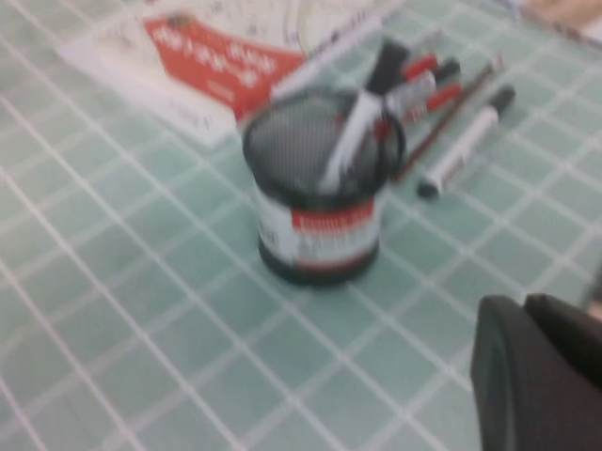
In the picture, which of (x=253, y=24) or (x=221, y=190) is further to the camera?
(x=253, y=24)

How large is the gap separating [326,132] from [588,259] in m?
0.20

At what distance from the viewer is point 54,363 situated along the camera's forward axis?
1.132 ft

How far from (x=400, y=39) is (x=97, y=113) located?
0.954 ft

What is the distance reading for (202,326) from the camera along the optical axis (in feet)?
1.18

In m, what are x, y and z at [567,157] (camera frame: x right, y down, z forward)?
(0.217, -0.059, 0.455)

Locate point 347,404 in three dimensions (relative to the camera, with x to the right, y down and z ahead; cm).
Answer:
(3.1, 9.9, 32.7)

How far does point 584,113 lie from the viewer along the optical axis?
48.8 centimetres

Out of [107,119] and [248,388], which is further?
[107,119]

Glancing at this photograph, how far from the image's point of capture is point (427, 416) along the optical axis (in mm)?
322

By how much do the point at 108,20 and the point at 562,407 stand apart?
0.59 meters

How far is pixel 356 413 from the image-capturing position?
12.73 inches

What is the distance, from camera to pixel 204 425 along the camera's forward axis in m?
0.32

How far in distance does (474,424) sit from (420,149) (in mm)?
216

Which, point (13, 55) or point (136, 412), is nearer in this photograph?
point (136, 412)

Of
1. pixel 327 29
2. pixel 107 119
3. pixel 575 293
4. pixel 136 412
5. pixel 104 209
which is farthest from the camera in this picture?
pixel 327 29

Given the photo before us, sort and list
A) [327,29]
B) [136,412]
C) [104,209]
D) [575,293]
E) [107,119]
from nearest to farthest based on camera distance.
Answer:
[136,412], [575,293], [104,209], [107,119], [327,29]

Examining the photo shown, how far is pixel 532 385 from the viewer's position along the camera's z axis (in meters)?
0.08

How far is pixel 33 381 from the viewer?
0.34 m

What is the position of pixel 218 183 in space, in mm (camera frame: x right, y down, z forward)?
(-57, -37, 436)

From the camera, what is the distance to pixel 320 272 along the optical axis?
1.164 feet

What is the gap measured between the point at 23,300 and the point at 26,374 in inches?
2.15

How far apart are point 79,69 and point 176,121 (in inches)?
4.82
